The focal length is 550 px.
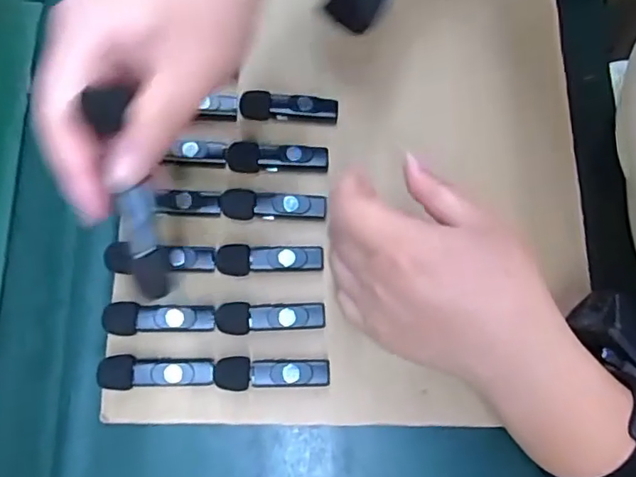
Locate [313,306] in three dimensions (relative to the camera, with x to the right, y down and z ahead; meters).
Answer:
(-0.003, 0.041, 0.330)

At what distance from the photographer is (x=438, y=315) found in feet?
0.83

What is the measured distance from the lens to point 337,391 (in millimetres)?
323

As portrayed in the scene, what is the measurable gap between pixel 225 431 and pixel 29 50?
0.998 ft

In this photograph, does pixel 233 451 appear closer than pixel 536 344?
No

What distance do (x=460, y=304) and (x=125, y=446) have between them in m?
0.21

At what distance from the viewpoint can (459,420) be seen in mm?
323

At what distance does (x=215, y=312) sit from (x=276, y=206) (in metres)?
0.07

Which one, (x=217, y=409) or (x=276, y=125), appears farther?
(x=276, y=125)

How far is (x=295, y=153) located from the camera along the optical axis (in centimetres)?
35.0

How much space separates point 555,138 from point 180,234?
261 mm

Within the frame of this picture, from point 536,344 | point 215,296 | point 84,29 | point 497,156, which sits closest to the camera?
point 84,29

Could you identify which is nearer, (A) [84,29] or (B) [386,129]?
(A) [84,29]

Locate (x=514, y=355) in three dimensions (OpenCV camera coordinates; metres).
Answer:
(0.093, 0.055, 0.258)

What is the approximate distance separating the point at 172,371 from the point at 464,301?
17.0cm

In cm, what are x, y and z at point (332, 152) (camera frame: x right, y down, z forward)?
(1.0, -5.8, 37.1)

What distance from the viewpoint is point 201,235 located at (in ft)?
1.13

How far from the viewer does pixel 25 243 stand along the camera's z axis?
35.6cm

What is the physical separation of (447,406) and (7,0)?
42.7 cm

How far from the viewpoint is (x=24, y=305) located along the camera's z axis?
35.0cm

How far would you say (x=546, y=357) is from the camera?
0.26m

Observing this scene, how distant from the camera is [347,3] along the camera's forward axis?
28.5 cm

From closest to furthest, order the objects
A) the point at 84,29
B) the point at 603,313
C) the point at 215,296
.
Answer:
the point at 84,29 → the point at 603,313 → the point at 215,296
